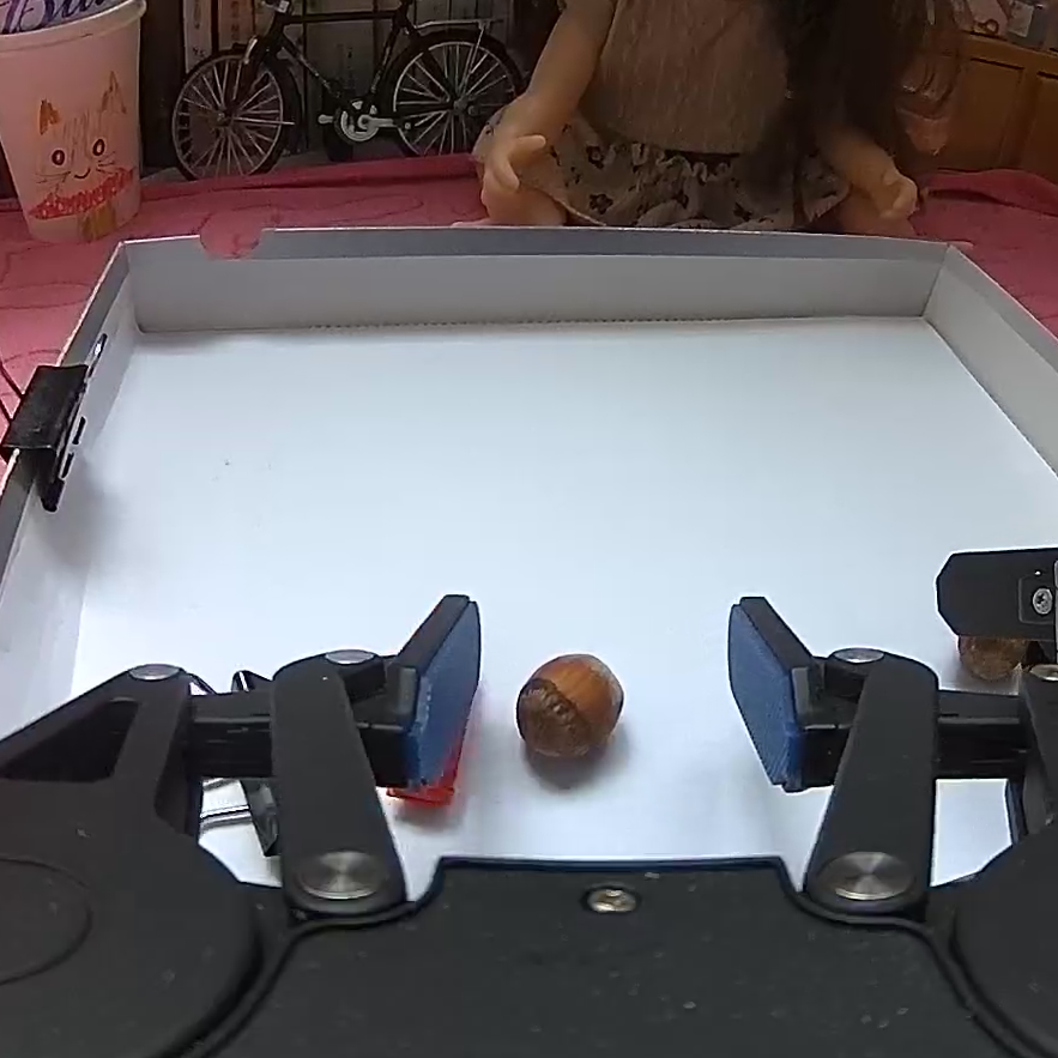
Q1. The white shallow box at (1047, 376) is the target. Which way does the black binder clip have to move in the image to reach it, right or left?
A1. right

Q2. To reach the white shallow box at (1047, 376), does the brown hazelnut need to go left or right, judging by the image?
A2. right

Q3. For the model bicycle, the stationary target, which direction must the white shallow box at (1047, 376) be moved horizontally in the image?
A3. left

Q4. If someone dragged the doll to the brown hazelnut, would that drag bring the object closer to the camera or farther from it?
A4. closer

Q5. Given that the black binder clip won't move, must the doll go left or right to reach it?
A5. left

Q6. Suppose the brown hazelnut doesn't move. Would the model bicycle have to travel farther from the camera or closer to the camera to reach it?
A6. closer

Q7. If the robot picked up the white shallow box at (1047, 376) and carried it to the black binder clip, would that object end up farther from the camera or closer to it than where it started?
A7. closer

